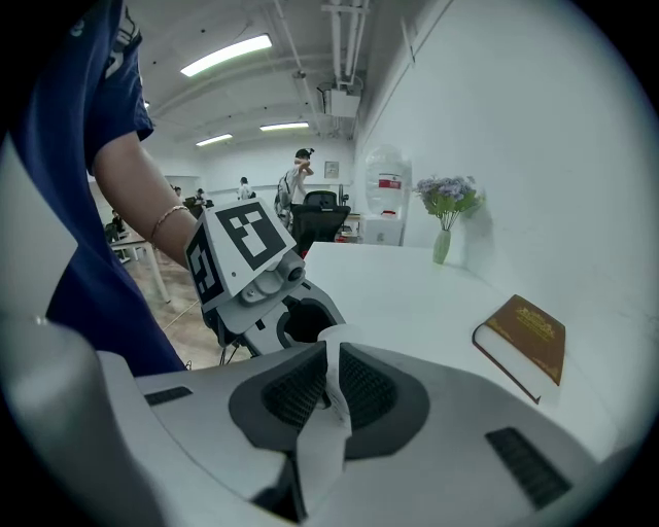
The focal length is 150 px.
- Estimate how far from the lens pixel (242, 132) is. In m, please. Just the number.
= 3.68
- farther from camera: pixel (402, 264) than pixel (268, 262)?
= Yep
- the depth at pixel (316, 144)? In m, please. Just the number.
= 4.34
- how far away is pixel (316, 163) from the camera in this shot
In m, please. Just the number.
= 4.57
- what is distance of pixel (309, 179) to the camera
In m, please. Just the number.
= 4.74
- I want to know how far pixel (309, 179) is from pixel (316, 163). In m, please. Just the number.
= 0.61
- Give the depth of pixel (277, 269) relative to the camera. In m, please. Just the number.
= 0.15
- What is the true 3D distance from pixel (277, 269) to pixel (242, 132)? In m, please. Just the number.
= 6.19
